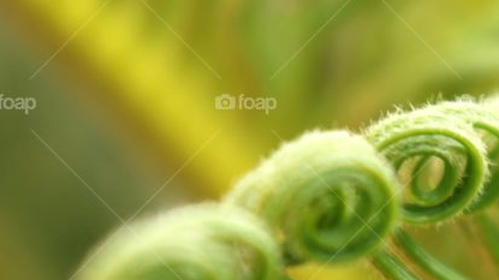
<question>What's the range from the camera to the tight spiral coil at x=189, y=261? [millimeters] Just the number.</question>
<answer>156</answer>
